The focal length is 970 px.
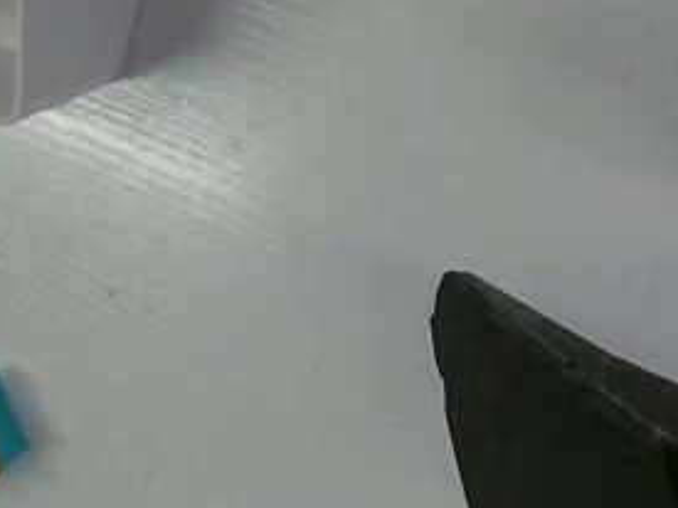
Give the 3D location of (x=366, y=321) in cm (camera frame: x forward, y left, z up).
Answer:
(31.3, -0.8, -2.1)

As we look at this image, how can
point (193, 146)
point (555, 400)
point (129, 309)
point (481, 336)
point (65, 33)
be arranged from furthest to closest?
point (129, 309), point (193, 146), point (65, 33), point (481, 336), point (555, 400)

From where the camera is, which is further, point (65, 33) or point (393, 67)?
point (393, 67)

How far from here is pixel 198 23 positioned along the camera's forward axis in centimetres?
29.6

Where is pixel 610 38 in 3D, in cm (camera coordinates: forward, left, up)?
(27.5, -7.3, 6.0)

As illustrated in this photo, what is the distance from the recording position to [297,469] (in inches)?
13.09

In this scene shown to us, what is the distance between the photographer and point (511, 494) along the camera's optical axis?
0.120m

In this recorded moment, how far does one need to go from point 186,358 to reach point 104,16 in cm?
12.1

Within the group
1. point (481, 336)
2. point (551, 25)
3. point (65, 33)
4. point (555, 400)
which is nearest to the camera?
point (555, 400)

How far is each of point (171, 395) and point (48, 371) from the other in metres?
0.048

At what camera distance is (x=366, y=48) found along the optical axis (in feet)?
0.945

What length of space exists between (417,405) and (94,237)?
0.119 m

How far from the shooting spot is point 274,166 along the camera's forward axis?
0.998 feet

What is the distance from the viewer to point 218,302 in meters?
0.321

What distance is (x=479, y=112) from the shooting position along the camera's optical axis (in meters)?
0.287

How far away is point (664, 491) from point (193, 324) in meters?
0.253

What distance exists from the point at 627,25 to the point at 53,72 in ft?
0.512

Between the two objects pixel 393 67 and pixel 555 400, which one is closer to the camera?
pixel 555 400

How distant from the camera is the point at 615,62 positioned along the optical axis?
27.7cm

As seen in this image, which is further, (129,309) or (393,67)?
(129,309)

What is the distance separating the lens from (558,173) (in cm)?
28.8

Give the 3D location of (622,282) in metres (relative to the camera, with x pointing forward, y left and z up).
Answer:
(0.294, -0.080, -0.007)

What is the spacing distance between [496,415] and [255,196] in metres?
0.193
